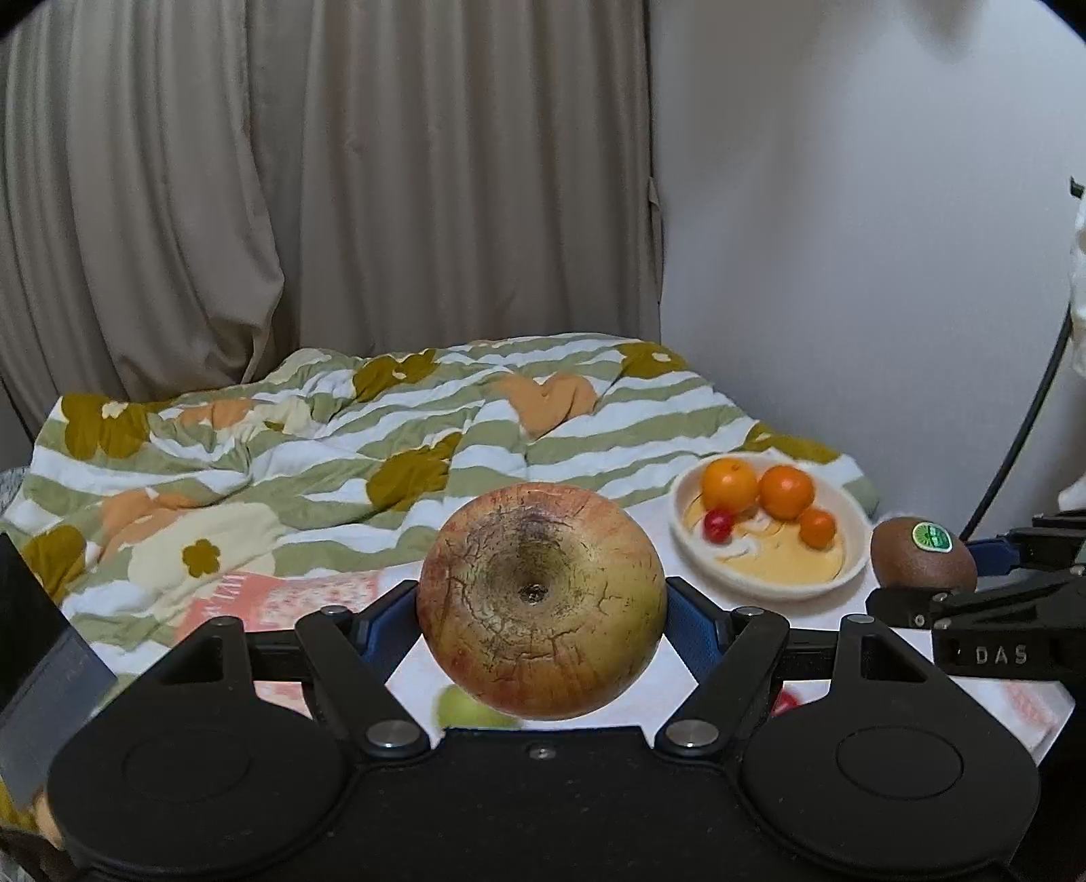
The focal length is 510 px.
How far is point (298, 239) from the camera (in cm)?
114.6
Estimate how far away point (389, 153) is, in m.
1.118
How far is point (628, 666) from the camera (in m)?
0.121
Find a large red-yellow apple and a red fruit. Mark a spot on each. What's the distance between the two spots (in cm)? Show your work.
Large red-yellow apple: at (541, 586), depth ≈ 12.4 cm
Red fruit: at (718, 525), depth ≈ 43.2 cm
Gap in the image plane ≈ 15.6 cm
Depth gap = 43.2 - 12.4 = 30.8 cm
Distance = sqrt(gap in the image plane^2 + depth gap^2) = sqrt(15.6^2 + 30.8^2) = 34.5 cm
